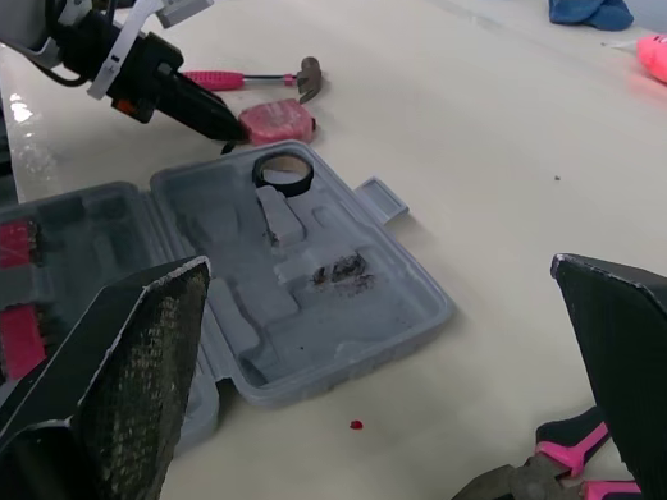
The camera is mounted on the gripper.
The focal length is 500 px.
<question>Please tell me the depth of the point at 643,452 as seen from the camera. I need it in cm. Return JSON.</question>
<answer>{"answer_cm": 7}</answer>
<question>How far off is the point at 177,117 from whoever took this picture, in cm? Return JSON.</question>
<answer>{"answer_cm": 39}</answer>
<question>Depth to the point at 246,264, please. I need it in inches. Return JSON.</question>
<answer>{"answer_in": 12}</answer>
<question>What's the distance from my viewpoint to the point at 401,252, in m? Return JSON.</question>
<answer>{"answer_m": 0.30}</answer>
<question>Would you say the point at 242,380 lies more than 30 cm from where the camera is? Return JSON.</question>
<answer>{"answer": false}</answer>
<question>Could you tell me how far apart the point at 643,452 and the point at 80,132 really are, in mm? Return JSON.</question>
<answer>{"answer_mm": 463}</answer>
